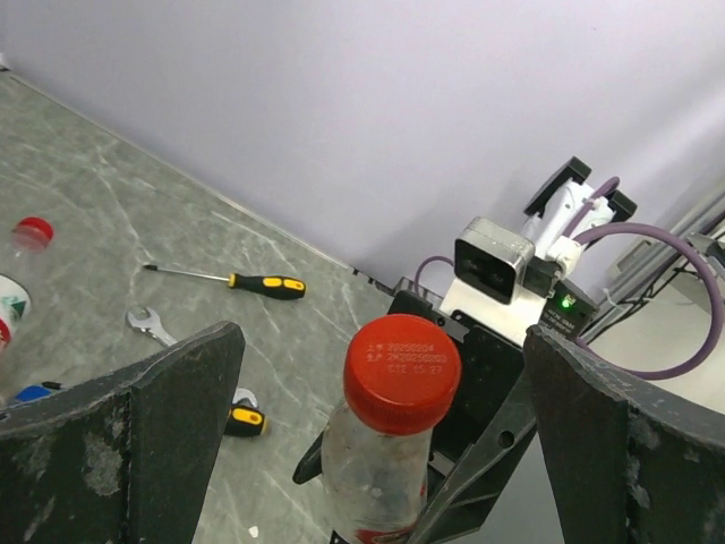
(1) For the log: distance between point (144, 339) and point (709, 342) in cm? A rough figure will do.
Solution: 52 cm
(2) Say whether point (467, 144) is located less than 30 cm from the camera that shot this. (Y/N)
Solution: N
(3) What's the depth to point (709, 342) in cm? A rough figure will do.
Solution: 31 cm
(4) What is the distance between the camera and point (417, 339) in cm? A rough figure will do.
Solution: 17 cm
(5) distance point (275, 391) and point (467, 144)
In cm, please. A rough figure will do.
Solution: 43 cm
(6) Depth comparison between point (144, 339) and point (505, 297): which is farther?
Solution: point (144, 339)
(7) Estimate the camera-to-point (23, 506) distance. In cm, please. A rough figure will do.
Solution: 7 cm
